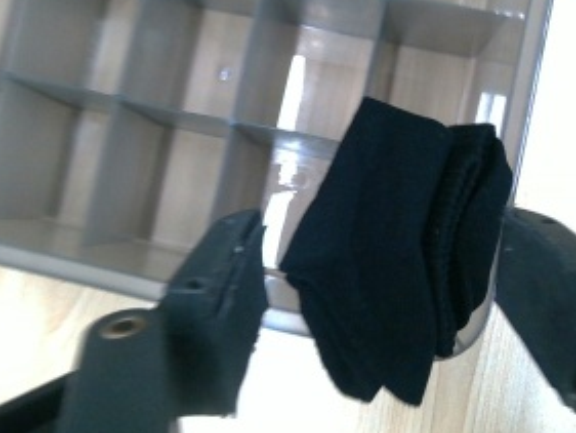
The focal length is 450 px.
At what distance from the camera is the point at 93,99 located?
9.42 inches

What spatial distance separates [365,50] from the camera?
25.4cm

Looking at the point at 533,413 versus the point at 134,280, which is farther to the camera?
the point at 533,413

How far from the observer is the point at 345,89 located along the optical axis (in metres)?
0.26

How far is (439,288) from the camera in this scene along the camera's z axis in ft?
0.48

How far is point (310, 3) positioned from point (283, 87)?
0.160ft

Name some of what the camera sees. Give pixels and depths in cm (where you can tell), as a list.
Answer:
- bin [156, 101]
- sock [394, 247]: 15.1 cm

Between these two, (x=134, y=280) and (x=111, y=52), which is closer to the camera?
(x=134, y=280)

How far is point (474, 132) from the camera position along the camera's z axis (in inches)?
6.07

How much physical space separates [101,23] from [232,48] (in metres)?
0.08

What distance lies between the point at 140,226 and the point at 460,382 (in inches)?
8.00

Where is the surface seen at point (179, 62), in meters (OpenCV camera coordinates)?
(-0.063, -0.090, 0.269)

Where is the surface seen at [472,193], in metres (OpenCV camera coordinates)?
(0.065, -0.008, 0.150)

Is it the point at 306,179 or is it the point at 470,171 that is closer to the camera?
the point at 470,171

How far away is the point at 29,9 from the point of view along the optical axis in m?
0.24

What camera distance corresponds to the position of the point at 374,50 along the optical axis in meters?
0.22

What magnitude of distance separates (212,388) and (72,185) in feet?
0.78

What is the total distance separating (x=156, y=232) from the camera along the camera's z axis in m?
0.27
